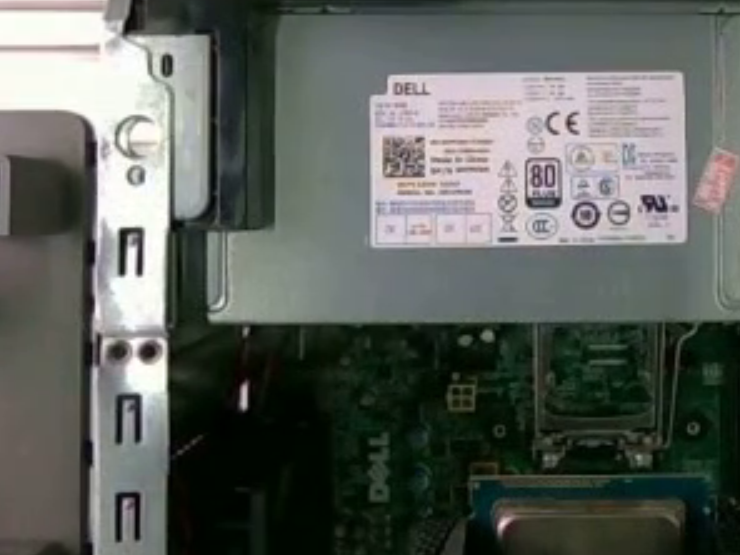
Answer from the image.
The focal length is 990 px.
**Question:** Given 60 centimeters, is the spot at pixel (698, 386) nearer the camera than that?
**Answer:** Yes.

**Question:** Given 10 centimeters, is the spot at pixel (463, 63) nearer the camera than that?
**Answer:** No.

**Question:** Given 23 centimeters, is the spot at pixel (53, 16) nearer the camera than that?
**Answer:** No.

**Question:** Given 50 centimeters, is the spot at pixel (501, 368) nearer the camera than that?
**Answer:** Yes.

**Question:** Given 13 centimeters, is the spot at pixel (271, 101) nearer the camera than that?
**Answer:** No.

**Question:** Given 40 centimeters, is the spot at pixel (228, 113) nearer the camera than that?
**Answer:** Yes.

